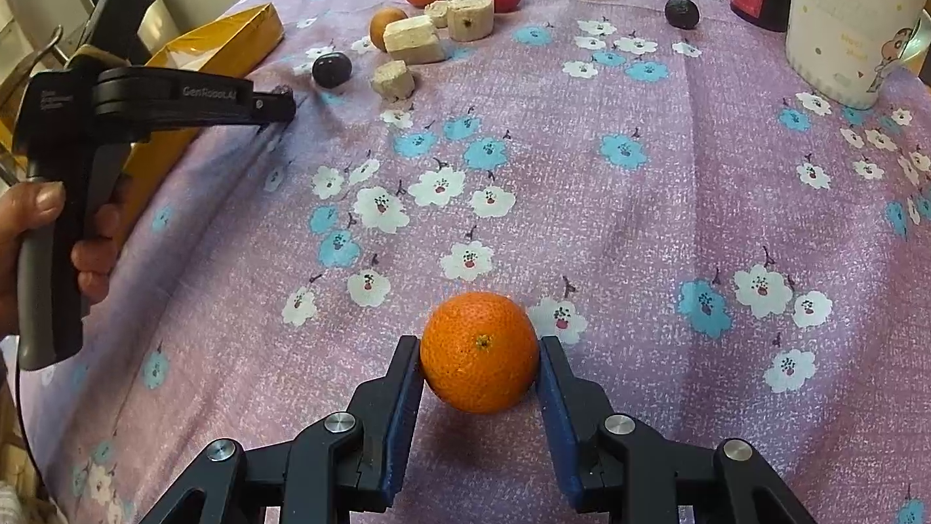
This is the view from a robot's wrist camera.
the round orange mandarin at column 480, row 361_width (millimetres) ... 33
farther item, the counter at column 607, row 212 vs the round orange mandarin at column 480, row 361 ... counter
